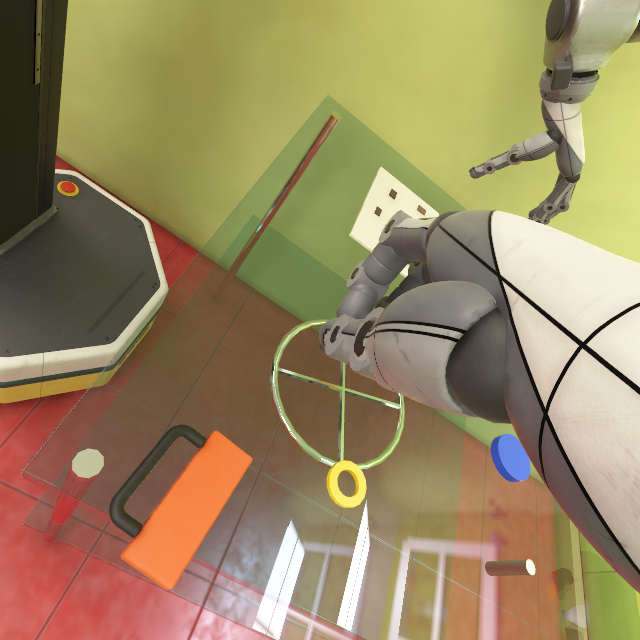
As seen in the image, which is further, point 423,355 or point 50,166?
point 50,166

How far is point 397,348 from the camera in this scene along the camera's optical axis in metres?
0.099

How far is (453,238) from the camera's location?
0.112 metres

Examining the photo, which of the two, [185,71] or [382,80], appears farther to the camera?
[185,71]

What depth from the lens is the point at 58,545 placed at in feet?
3.122

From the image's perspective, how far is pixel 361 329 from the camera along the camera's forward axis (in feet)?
0.452

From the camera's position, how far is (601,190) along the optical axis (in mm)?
965

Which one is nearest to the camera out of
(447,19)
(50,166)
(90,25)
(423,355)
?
(423,355)

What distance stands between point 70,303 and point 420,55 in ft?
3.048

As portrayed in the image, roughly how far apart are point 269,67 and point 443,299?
1.090 metres

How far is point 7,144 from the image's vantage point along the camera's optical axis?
2.416 ft

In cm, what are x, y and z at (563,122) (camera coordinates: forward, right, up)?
(53.7, 30.8, 24.9)

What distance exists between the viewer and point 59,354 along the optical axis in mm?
897

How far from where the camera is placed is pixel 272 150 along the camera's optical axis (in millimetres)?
1148

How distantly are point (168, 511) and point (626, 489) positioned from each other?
39.0 centimetres

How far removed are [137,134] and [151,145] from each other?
47 millimetres

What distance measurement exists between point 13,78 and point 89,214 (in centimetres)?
45.2

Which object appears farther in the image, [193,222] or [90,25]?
[193,222]

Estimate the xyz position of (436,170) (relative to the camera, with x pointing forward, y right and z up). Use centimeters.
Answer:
(104.9, 28.8, 36.9)

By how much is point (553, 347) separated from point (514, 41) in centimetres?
99.1

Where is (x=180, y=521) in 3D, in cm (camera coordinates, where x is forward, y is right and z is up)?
(37.3, -12.2, -17.7)

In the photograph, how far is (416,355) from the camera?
9.3 cm

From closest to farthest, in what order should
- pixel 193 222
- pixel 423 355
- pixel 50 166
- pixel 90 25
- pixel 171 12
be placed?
pixel 423 355, pixel 50 166, pixel 171 12, pixel 90 25, pixel 193 222
